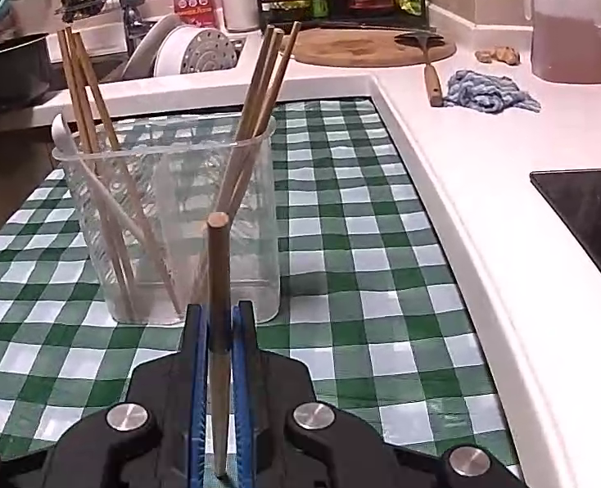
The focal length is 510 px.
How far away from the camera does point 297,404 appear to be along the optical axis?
0.300 ft

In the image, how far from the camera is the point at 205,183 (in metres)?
0.329

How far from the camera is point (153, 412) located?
85 millimetres

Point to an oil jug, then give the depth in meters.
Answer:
[567,13], 0.659 meters

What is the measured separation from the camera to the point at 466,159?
0.497 metres

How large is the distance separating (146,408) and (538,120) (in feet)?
2.071

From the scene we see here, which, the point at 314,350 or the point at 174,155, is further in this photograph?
the point at 314,350

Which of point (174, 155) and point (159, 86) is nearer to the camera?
point (174, 155)

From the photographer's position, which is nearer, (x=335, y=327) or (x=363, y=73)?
(x=335, y=327)

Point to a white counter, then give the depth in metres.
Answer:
(522,191), 0.436 metres

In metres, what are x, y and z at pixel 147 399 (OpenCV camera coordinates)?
(-0.028, 0.030, 0.088)

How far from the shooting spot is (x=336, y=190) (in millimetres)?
571

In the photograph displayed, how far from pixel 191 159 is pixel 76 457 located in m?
0.266

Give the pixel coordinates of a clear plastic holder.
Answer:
(173,226)

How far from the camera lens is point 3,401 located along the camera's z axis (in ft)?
1.041

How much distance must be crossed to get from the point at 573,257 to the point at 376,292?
0.166 metres

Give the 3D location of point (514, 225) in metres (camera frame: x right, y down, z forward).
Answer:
(0.179, -0.012, 0.391)

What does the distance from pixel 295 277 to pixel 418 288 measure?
0.355 ft

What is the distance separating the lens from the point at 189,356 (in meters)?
0.101

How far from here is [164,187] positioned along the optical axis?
0.328m
